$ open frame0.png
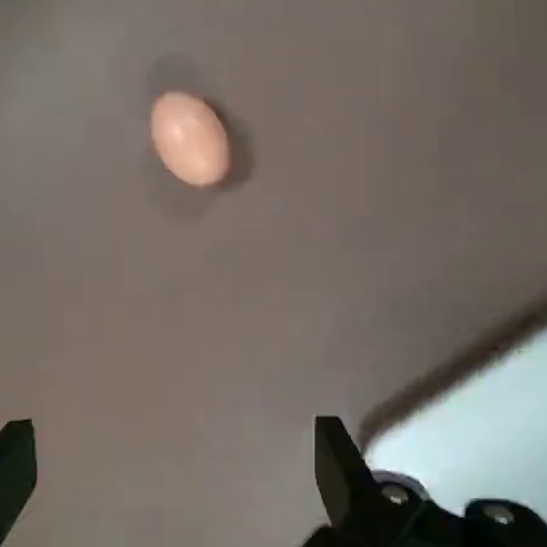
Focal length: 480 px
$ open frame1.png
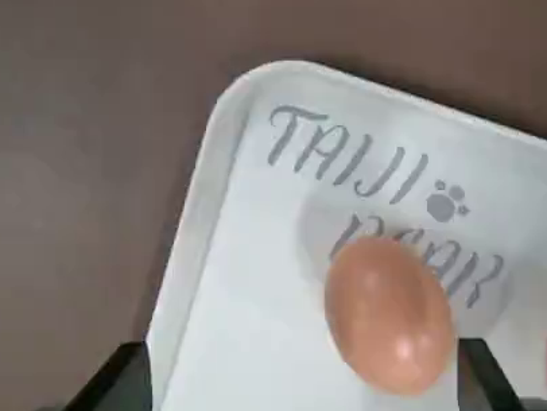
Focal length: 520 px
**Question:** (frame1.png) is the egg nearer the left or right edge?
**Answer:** right

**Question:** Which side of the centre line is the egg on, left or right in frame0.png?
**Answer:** left

